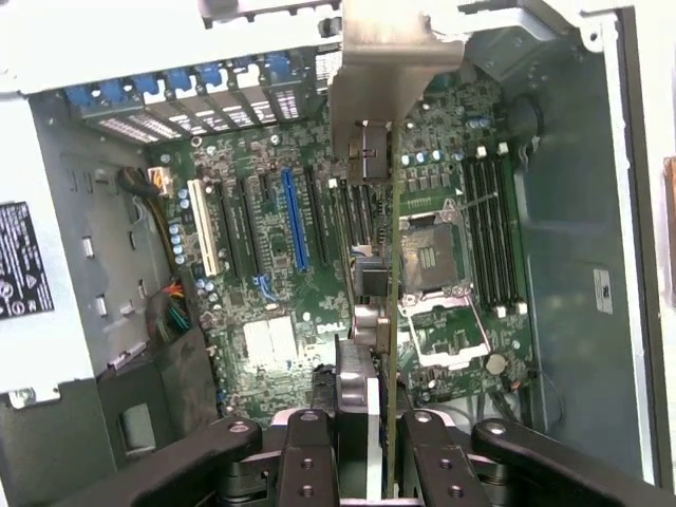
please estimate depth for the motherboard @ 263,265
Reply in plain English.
Close to 383 mm.
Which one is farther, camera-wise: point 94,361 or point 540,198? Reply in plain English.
Point 540,198 is more distant.
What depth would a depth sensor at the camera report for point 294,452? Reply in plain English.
88 mm.
